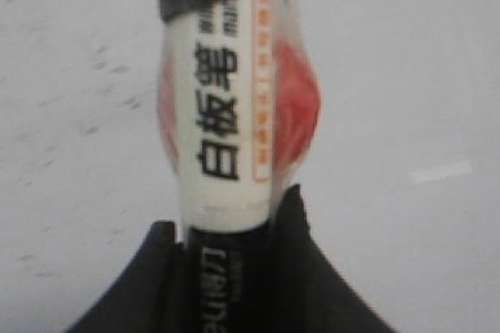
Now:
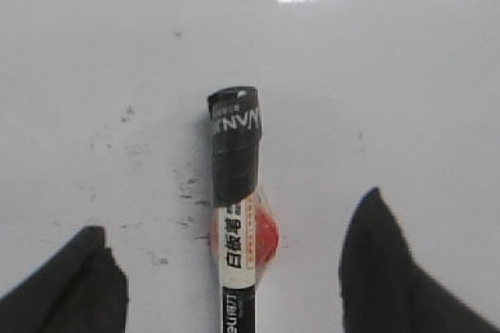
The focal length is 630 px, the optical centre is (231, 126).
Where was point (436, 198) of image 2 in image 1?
[361, 23]
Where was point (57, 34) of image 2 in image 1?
out of view
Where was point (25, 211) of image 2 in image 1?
out of view
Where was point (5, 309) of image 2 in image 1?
on the gripper
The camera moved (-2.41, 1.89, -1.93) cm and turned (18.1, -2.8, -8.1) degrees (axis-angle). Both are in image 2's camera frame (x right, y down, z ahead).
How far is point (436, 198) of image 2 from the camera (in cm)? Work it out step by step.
Match in image 1: (361, 23)
Lens distortion: small
Corrected for the turn = (361, 23) rotated by (-18.1, 2.8, 8.1) degrees = (393, 245)
Shift in y = 245 - 198 = 47 px
Pixels from centre = 245 - 126 = 119 px
Depth = (focal length · move down - pixels from centre · move ahead) / shift = (630 · 1.89 - 119 · (-1.93)) / 47 = (1190.7 - (-229.67)) / 47 = 1420.37 / 47 = 30.2 cm
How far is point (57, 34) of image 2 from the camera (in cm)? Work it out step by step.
Match in image 1: out of view, so can't triangulate
Estimated depth ≈ 29.3 cm
